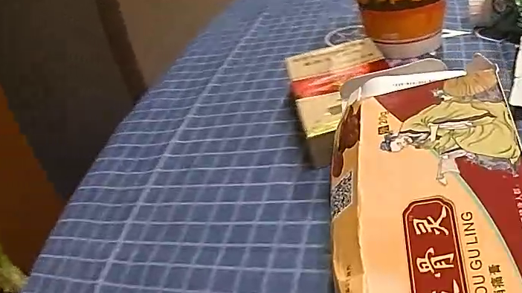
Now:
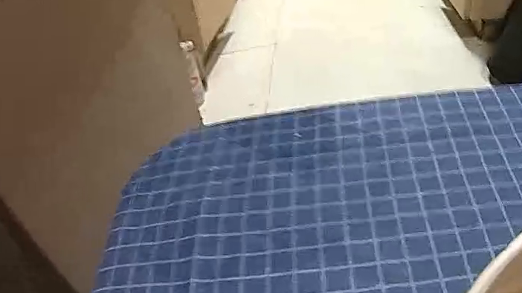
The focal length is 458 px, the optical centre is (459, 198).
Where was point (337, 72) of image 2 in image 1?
hidden
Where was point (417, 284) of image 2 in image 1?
hidden
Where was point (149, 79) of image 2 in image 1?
hidden
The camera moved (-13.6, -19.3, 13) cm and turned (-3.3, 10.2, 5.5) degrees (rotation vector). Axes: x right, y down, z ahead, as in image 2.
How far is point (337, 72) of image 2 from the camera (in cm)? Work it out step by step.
In image 1: hidden, so can't triangulate
Estimated depth ≈ 126.4 cm
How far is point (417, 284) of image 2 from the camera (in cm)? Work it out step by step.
In image 1: hidden, so can't triangulate
Estimated depth ≈ 19.6 cm
